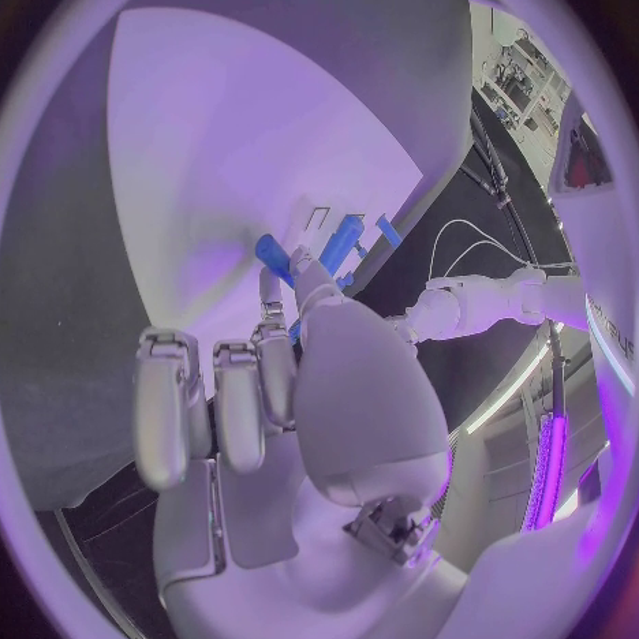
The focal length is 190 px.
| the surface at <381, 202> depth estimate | 8.9 in |
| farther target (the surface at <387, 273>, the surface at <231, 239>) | the surface at <387, 273> |
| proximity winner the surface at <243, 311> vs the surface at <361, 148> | the surface at <361, 148> |
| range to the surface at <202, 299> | 4.6 in |
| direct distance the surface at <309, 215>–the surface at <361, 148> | 2.5 in |
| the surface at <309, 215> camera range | 4.9 in |
